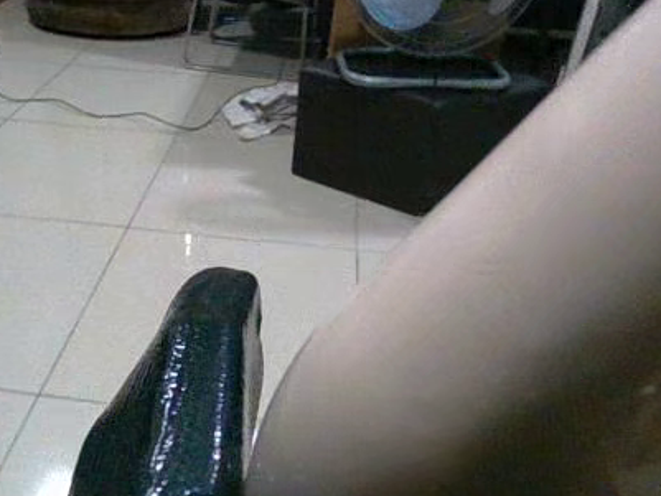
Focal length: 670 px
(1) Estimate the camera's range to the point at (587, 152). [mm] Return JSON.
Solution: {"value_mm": 71}
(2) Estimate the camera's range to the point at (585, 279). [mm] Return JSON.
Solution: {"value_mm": 69}
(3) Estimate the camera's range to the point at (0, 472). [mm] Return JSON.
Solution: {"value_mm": 969}
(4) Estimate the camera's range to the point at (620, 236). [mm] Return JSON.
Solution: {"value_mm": 68}
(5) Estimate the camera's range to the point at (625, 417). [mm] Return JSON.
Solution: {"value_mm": 74}
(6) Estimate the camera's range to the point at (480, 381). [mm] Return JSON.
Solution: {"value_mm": 76}
